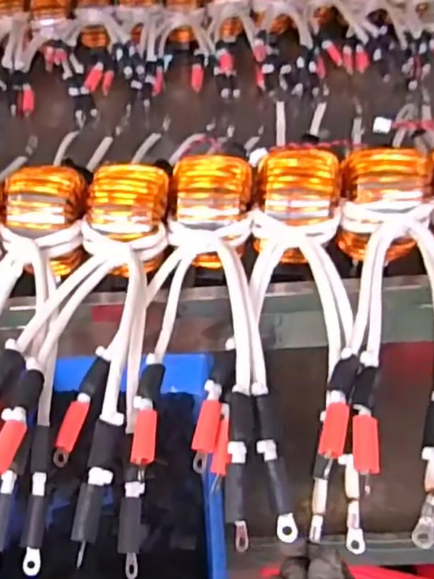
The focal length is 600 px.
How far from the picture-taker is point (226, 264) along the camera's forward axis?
0.444 meters

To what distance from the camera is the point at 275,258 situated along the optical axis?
0.479 metres

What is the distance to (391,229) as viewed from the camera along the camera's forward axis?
18.91 inches

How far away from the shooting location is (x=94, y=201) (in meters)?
0.483

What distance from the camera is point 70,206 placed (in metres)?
0.476

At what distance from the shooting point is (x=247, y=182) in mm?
496

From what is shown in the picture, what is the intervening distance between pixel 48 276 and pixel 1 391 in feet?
0.348

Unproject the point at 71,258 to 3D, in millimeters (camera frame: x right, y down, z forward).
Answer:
(-125, -25, 494)

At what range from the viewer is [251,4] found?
3.283ft

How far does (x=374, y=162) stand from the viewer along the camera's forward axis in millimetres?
530

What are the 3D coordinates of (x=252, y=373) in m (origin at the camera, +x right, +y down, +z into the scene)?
(0.021, 0.056, 0.393)

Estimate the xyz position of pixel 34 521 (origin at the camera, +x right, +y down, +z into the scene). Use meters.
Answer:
(-0.119, 0.151, 0.359)

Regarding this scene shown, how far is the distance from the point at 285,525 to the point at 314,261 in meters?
0.195

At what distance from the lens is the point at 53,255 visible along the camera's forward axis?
1.534 feet
